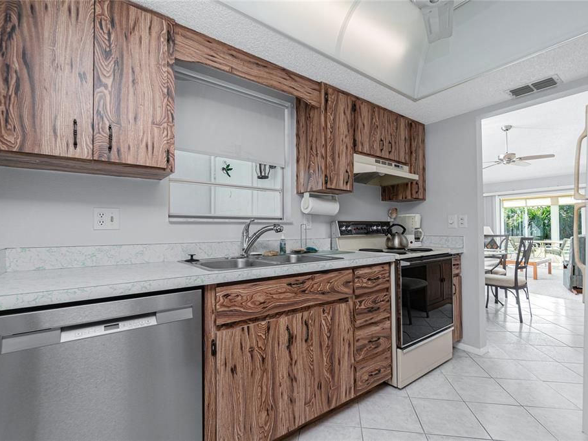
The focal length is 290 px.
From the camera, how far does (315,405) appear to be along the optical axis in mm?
1691

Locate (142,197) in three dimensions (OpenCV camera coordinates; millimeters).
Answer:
(-897, -138, 1750)

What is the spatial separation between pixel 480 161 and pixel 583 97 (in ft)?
6.50

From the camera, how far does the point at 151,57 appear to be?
4.93 ft

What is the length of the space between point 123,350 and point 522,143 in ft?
21.5

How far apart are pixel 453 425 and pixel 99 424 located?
1851 millimetres

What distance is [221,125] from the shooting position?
214cm

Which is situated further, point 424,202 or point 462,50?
point 424,202

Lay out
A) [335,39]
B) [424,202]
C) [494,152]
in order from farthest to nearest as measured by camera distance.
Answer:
[494,152]
[424,202]
[335,39]

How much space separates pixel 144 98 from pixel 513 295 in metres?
6.04

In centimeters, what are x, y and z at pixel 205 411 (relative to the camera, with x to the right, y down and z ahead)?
(-40, 86, 132)

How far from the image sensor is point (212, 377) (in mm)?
1336

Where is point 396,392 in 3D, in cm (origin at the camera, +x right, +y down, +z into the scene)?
(74, 124, 210)

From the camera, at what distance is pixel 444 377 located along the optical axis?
229 cm

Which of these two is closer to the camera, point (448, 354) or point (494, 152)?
point (448, 354)

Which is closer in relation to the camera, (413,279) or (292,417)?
(292,417)

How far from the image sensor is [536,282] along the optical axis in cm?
601

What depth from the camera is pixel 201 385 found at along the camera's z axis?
1.31m

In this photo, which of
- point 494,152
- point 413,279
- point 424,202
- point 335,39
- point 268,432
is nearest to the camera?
point 268,432

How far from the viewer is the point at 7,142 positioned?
1.18m

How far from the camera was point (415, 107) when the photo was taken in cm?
271

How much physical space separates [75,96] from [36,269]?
0.85 metres

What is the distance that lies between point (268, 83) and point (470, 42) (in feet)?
5.08
